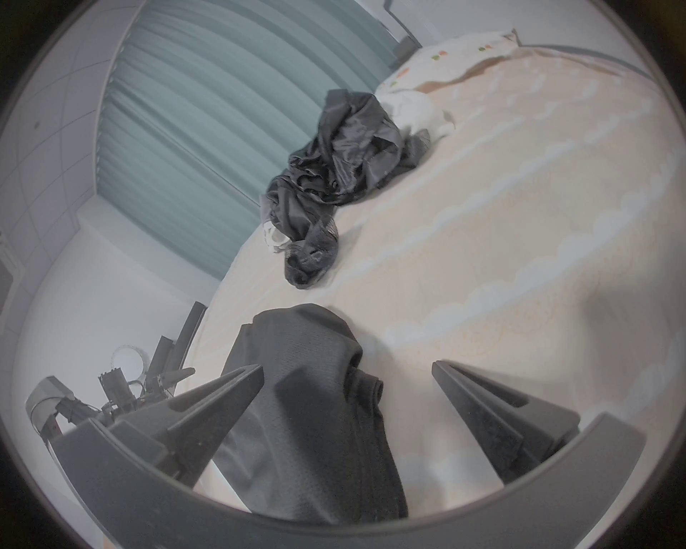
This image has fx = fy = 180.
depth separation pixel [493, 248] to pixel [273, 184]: 19 centimeters
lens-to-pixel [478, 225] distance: 9 centimeters
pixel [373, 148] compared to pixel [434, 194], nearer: pixel [434, 194]
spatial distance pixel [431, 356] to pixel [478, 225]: 8 centimeters
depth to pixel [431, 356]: 8 centimeters
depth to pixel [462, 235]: 10 centimeters
